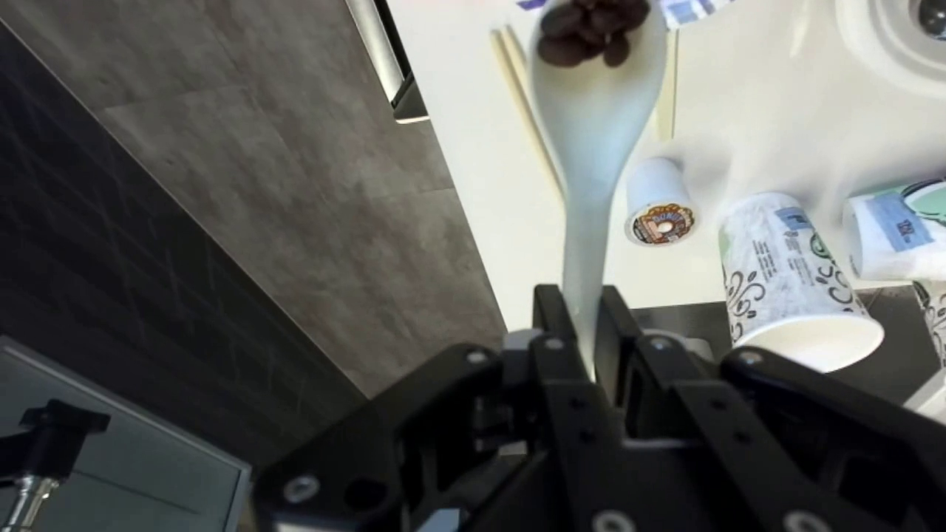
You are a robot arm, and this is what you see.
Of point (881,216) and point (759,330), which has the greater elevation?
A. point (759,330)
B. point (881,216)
A.

